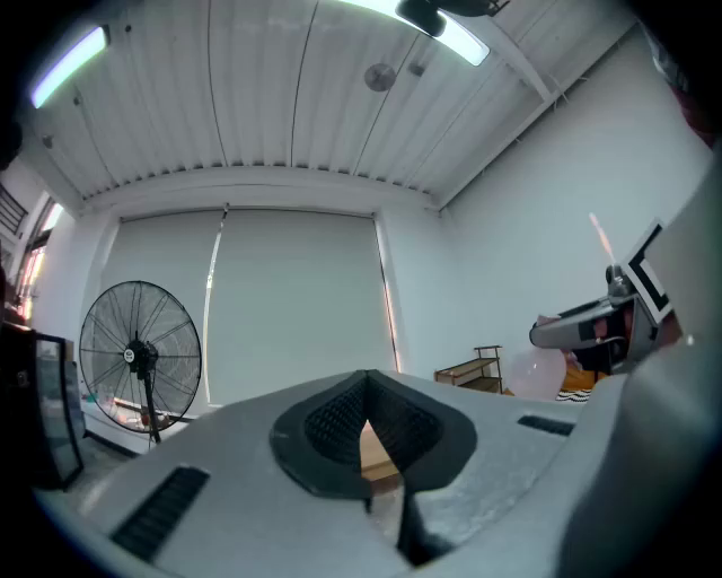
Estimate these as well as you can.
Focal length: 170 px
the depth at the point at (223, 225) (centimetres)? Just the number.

146

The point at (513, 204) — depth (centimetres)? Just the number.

142

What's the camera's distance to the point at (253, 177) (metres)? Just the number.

1.44

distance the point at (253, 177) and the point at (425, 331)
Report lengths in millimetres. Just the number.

2428

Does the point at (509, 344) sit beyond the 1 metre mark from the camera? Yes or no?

yes

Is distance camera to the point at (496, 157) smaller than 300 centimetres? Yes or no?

yes

